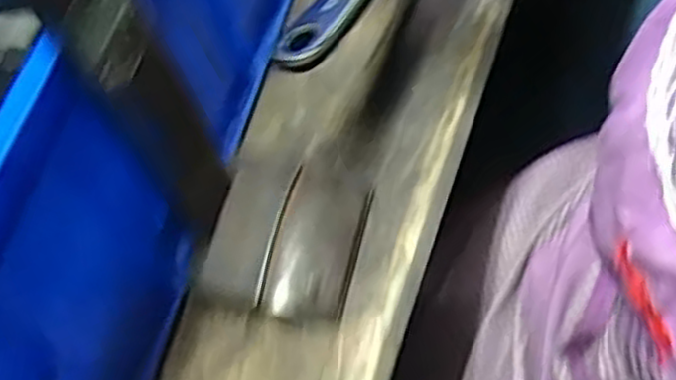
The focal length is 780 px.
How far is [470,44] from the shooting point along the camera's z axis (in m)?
0.570

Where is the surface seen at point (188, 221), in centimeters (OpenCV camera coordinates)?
(-9.5, 2.0, 50.0)

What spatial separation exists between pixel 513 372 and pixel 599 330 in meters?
0.126

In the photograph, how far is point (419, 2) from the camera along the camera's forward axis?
0.597 metres

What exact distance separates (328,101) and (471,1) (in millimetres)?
136

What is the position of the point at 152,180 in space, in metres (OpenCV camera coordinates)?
(-0.109, -0.006, 0.463)

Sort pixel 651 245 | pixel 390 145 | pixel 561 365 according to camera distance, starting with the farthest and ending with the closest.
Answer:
pixel 390 145 → pixel 561 365 → pixel 651 245

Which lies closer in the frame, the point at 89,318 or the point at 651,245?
the point at 651,245

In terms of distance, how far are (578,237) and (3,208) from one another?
0.370 meters

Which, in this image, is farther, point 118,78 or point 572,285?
point 572,285

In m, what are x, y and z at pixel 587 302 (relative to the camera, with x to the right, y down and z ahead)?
(0.159, 0.072, 0.492)

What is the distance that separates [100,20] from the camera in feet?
1.095

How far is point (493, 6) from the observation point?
0.582 meters

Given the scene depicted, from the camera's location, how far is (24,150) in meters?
0.328

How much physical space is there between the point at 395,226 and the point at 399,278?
3.9 centimetres

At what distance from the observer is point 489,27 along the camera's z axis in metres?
0.573

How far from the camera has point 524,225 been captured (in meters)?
0.634

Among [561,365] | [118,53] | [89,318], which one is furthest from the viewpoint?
[561,365]

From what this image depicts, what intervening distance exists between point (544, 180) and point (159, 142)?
336 millimetres

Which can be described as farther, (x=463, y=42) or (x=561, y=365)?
(x=463, y=42)

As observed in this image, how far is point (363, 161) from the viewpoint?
529 millimetres

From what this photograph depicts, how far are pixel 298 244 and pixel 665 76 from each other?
24.1cm

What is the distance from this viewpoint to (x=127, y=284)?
1.517ft
